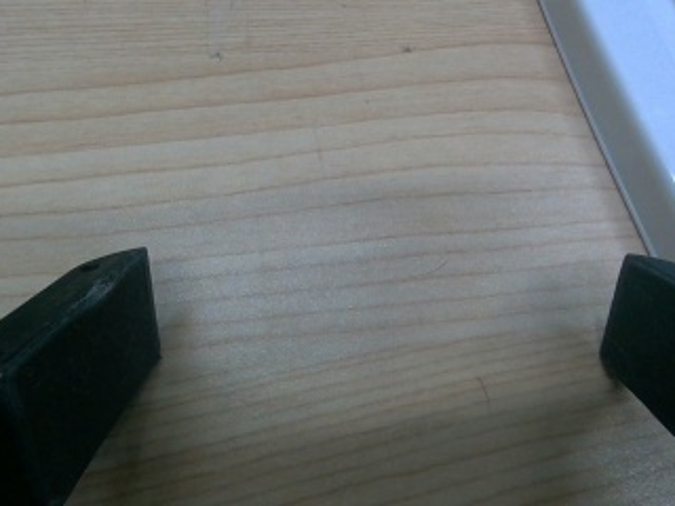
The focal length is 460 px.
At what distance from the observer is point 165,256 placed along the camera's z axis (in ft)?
0.345

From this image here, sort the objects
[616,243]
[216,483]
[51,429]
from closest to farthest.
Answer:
[51,429] < [216,483] < [616,243]

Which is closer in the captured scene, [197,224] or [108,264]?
[108,264]

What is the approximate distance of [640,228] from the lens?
0.359 feet

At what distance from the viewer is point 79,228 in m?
0.108

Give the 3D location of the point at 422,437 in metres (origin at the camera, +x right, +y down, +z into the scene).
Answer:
(0.017, 0.036, 0.089)

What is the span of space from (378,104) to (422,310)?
5.9 centimetres

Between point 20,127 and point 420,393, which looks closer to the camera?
point 420,393

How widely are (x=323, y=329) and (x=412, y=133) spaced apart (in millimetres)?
57

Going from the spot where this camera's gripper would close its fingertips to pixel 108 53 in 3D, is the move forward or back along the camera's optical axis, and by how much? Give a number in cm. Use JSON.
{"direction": "forward", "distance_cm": 1.9}

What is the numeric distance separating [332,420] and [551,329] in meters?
0.051

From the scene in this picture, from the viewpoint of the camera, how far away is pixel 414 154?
11.7 centimetres

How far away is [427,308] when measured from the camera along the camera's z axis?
100 millimetres

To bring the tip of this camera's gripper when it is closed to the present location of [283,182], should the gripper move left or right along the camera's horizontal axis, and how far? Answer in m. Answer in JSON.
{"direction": "left", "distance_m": 0.023}

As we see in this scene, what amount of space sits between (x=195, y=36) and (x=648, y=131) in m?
0.126

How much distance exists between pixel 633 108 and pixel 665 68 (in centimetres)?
1.9

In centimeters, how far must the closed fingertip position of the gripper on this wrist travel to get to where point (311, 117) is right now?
4.8

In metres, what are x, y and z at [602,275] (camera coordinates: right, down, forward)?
(0.060, 0.005, 0.104)

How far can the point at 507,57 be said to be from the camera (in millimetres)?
132

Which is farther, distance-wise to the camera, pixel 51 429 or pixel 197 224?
pixel 197 224

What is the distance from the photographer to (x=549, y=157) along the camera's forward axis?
0.385 ft

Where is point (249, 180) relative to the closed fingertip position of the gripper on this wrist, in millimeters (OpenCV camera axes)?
(-31, -26, 0)

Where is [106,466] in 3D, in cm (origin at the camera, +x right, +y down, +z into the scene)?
(-4.4, 4.1, 8.7)

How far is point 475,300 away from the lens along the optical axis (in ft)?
0.331

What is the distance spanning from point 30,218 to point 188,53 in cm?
6.3

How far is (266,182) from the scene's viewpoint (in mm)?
114

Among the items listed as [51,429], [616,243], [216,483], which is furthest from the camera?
[616,243]
